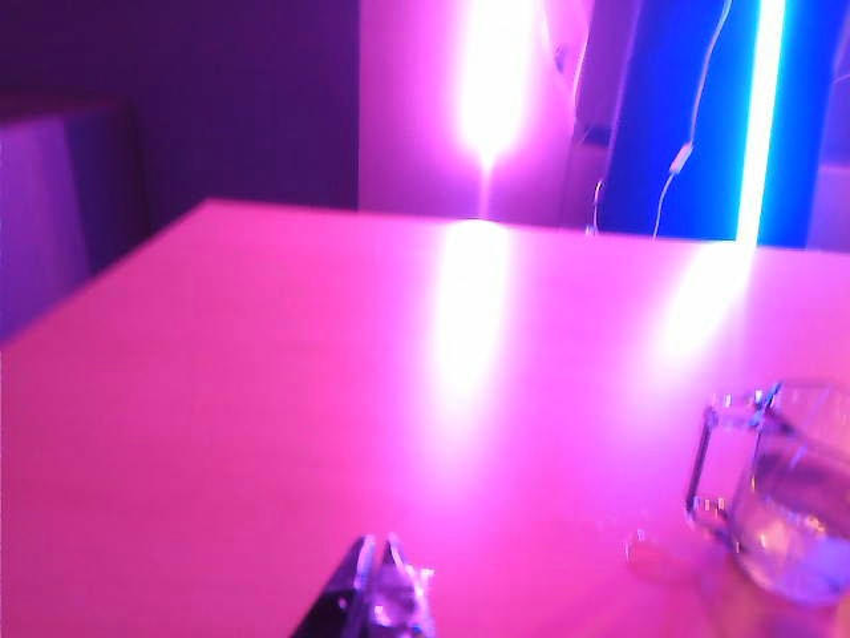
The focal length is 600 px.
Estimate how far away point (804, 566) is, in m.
0.315
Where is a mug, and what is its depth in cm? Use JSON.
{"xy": [784, 524], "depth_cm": 31.1}
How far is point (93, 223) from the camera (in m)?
1.736
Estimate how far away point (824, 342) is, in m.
0.626
